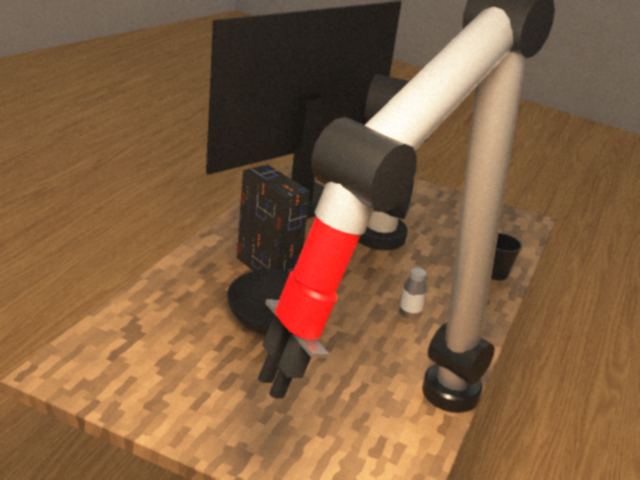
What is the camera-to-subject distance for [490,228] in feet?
3.75

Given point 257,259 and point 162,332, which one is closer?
point 162,332

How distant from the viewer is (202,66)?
4908 mm

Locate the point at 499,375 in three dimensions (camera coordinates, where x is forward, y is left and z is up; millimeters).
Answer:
(2555, -584, -441)

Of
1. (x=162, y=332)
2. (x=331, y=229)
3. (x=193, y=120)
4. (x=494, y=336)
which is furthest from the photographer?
(x=193, y=120)

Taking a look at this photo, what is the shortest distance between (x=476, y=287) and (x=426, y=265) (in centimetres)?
54.9

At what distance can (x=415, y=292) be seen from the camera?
1.54 metres

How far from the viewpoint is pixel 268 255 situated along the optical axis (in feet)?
5.24

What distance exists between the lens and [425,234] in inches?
74.18

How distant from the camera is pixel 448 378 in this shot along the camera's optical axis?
1.33 m

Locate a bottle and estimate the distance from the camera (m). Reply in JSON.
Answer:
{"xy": [413, 294], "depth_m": 1.541}

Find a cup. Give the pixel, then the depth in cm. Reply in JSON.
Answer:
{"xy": [505, 256], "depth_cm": 169.5}

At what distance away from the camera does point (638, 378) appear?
2626 millimetres

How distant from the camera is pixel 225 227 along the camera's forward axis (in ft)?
5.92

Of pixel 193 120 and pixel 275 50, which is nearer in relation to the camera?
pixel 275 50

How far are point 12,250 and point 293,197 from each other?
1.72 meters

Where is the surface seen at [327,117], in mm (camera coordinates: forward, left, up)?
(1892, -18, 295)

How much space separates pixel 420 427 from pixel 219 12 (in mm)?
5263

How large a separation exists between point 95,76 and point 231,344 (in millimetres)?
3492
